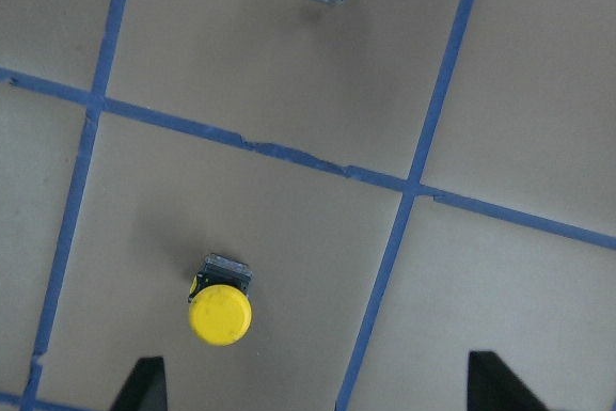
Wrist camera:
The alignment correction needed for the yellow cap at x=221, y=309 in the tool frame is 4.6 cm left and 3.2 cm down.
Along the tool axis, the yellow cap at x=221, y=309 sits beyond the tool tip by 13.7 cm.
